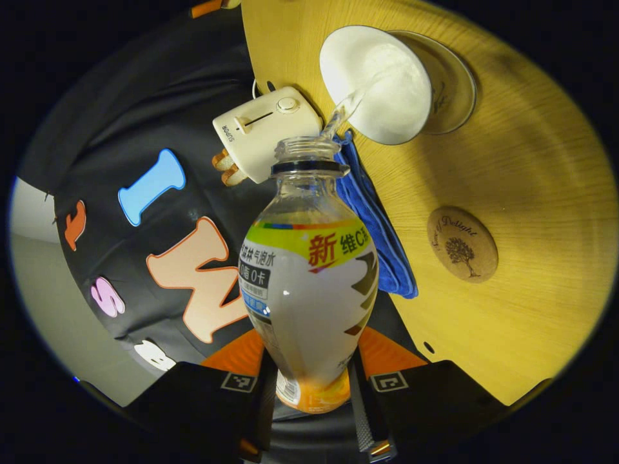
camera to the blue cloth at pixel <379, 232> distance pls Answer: Approx. 34.2 cm.
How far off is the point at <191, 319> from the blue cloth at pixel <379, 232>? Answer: Approx. 68.1 cm.
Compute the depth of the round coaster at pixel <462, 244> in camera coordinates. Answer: Approx. 17.4 cm.
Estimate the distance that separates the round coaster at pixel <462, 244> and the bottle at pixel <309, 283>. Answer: Approx. 19.2 cm.
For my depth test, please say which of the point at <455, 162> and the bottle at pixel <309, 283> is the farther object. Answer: The point at <455, 162>.
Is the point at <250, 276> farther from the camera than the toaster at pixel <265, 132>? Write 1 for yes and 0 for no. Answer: 0
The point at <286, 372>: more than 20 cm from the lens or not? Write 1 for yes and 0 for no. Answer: 0
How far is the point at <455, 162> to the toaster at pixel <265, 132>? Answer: Approx. 26.4 cm.
